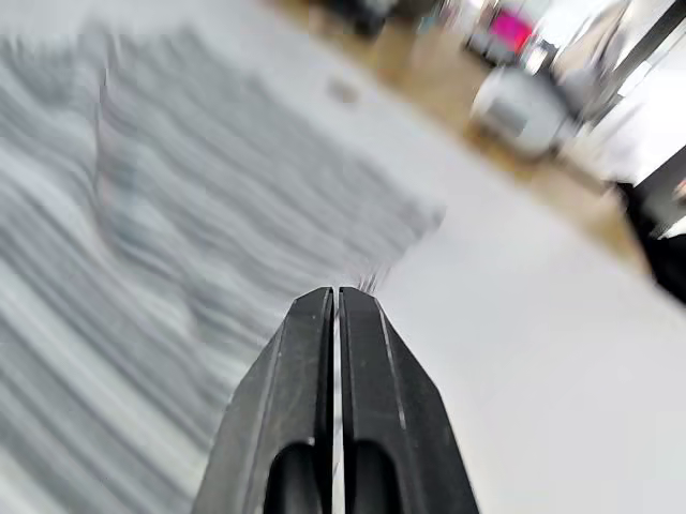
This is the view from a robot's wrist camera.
[request] The spot at pixel (416, 223) is how far from the camera?
[reply] 307 mm
[request] Determine whether the spot at pixel (392, 230) is positioned at a distance of less than 100 mm from the camera. (yes/no)
[reply] no
[request] Length of the straight line joining the spot at pixel (416, 223) and the spot at pixel (392, 230)?
[reply] 38 mm
[request] Compute the norm of the vector from the spot at pixel (358, 366) to the spot at pixel (520, 86).
[reply] 702 mm
[request] Judging from the image, how far is the spot at pixel (417, 393) from the spot at pixel (39, 498)?
[reply] 119 mm
[request] Do you think the spot at pixel (258, 324) or the spot at pixel (417, 393) is closer to the camera?
[reply] the spot at pixel (417, 393)
[request] Which is nearer to us in this shot, the spot at pixel (520, 86) or the spot at pixel (39, 498)?
[reply] the spot at pixel (39, 498)
[request] I want to know how far the spot at pixel (358, 366) is from the camera.
[reply] 63 mm
